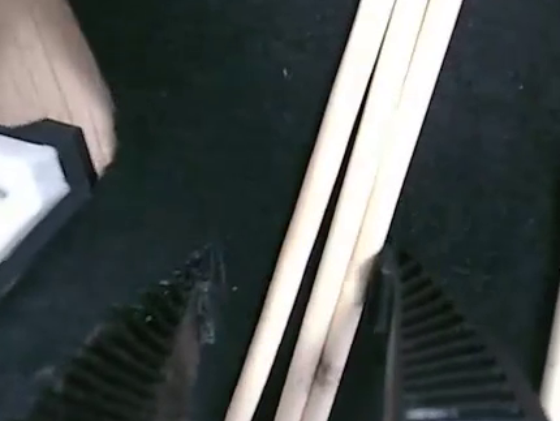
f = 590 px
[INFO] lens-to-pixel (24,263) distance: 4.5 inches
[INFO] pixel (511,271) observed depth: 4.9 inches
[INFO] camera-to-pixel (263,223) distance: 4.8 inches
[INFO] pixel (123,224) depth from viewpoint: 4.8 inches
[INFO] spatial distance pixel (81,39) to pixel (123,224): 1.5 inches
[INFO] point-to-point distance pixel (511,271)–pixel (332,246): 1.5 inches
